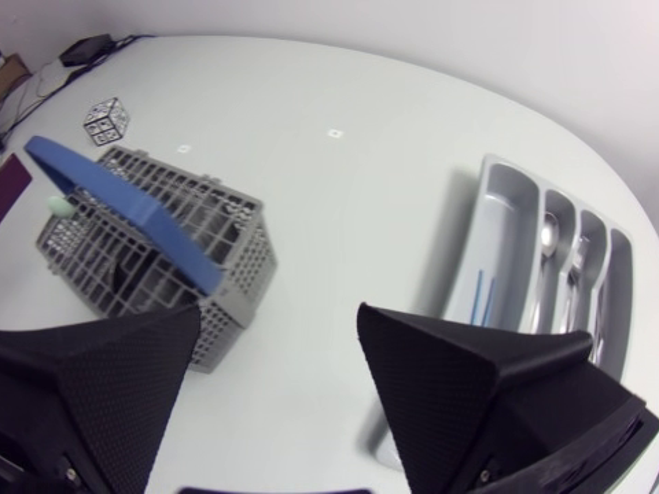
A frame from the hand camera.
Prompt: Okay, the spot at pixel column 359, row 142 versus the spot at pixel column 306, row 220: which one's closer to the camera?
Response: spot at pixel column 306, row 220

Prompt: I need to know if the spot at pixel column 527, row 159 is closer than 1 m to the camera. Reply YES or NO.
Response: YES.

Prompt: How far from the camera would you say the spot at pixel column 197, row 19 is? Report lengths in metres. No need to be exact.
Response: 0.60

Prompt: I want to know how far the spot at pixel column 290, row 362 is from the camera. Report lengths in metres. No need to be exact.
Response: 0.30

